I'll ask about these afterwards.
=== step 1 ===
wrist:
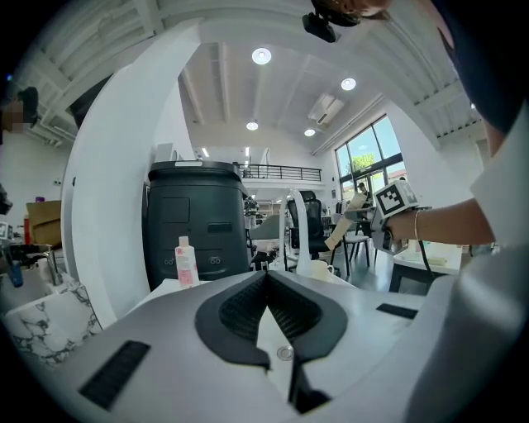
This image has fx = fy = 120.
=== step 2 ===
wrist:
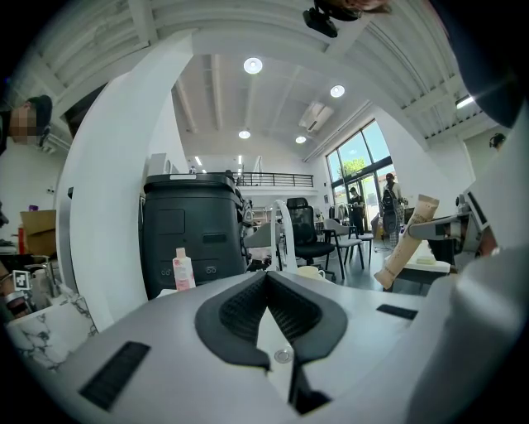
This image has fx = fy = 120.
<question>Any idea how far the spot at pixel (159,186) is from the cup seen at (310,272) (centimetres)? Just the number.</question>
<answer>79</answer>
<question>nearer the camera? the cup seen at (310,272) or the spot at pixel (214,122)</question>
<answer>cup seen at (310,272)</answer>
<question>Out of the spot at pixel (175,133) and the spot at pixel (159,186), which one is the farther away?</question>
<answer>spot at pixel (175,133)</answer>
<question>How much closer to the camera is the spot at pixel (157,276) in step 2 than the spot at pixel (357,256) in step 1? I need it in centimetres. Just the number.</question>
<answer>139</answer>
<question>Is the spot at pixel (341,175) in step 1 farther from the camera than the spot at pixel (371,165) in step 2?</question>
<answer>Yes</answer>
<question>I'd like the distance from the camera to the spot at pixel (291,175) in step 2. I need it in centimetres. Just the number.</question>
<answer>640</answer>
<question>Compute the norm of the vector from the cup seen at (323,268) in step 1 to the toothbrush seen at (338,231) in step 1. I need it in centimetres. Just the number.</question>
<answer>16</answer>
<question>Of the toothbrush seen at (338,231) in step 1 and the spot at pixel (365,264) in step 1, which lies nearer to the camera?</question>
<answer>toothbrush seen at (338,231) in step 1</answer>
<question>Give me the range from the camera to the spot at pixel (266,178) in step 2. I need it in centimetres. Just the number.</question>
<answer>616</answer>
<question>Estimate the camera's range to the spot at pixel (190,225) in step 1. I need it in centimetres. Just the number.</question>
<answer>53</answer>
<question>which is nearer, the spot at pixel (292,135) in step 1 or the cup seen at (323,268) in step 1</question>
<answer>cup seen at (323,268) in step 1</answer>
